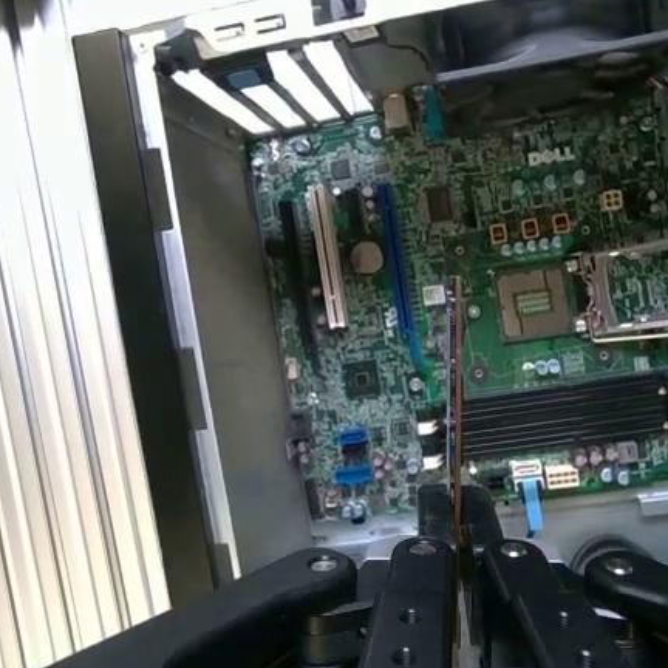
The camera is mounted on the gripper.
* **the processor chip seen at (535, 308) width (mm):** 41
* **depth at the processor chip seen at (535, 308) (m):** 0.366
